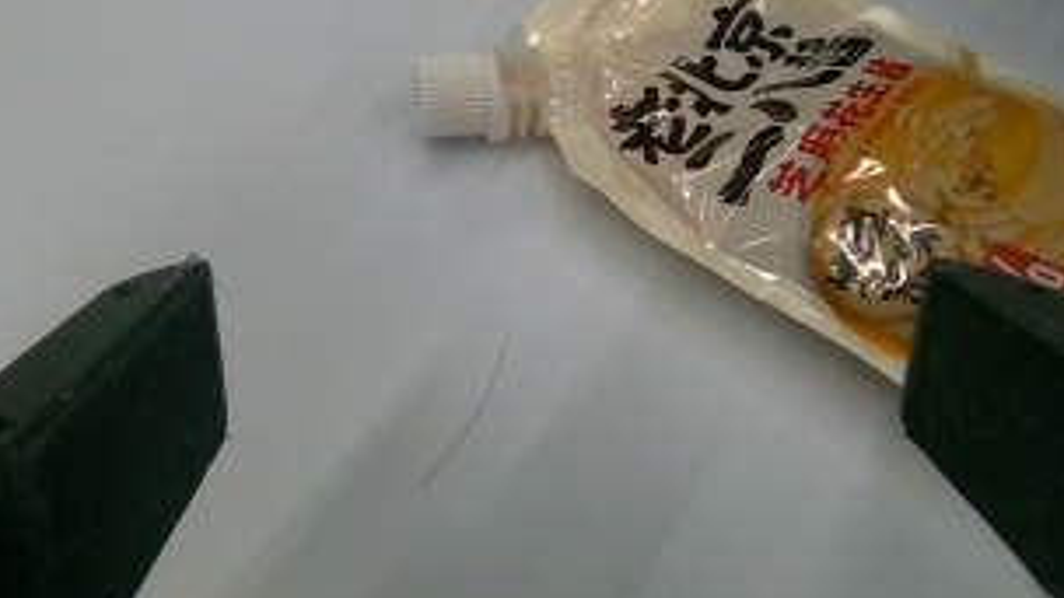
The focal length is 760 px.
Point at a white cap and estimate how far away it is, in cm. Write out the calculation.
Location: (460, 89)
Opposite edges: (418, 94), (505, 94)
Apparent size = 505 - 418 = 87 px
Actual size: about 1.9 cm
Distance from the camera = focal length * actual size / apparent size = 760 * 1.9 / 87 = 16.6 cm
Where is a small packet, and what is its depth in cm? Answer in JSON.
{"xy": [806, 138], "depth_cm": 14.8}
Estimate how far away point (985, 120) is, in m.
0.142
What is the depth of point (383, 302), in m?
0.149
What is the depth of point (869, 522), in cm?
12.4
